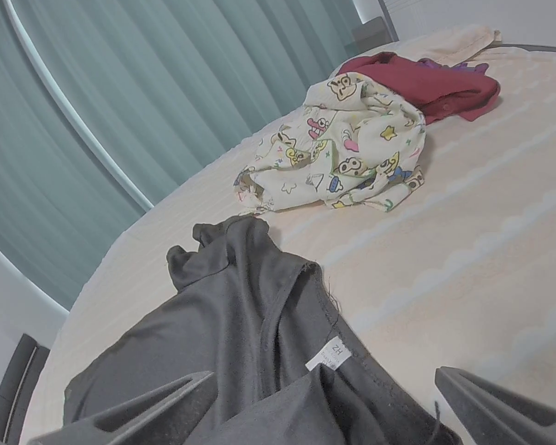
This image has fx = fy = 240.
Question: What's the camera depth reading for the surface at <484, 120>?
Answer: Approximately 26.2 cm

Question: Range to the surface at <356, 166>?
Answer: Approximately 26.2 cm

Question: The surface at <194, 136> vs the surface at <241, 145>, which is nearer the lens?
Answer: The surface at <241, 145>

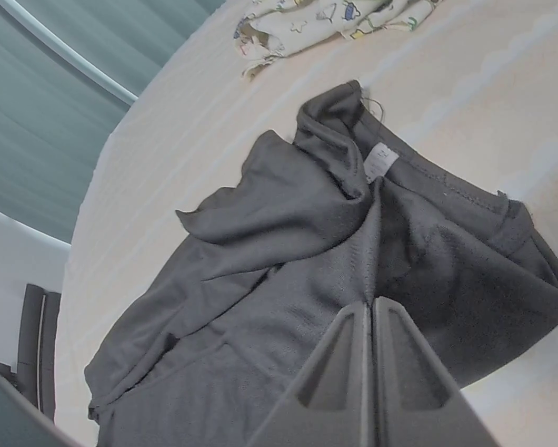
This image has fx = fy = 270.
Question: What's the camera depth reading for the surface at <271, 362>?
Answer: Approximately 17.0 cm

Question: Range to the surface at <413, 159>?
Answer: Approximately 15.8 cm

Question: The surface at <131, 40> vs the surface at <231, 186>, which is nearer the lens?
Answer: The surface at <231, 186>

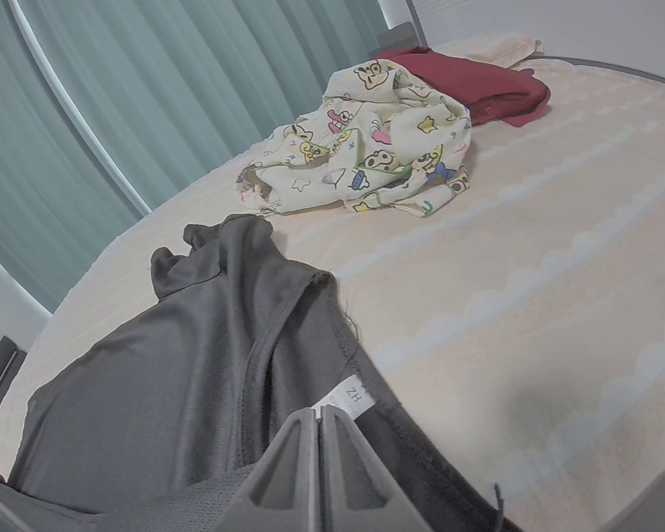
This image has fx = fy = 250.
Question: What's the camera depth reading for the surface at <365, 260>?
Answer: Approximately 19.2 cm

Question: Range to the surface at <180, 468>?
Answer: Approximately 10.2 cm

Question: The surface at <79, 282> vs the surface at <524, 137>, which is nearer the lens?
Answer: The surface at <524, 137>

